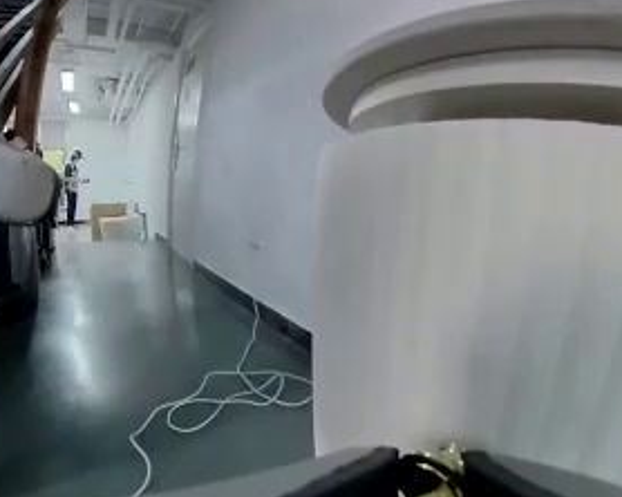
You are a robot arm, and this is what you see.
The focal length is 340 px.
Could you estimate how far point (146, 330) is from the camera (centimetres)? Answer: 176.9 cm.
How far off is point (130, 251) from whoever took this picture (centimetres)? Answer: 367.0 cm.
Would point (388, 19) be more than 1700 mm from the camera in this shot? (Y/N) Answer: N.
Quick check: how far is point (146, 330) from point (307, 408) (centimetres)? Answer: 108.8 cm.
